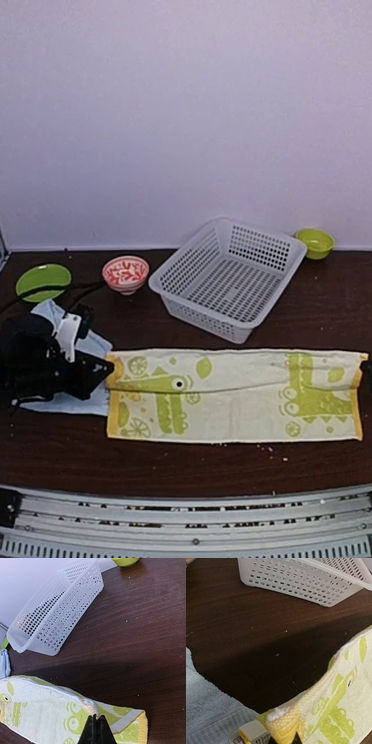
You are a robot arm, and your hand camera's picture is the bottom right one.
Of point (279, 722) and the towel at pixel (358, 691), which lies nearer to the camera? point (279, 722)
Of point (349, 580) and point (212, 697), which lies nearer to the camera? point (212, 697)
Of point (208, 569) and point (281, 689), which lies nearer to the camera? point (281, 689)
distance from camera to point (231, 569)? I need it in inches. about 11.9 inches
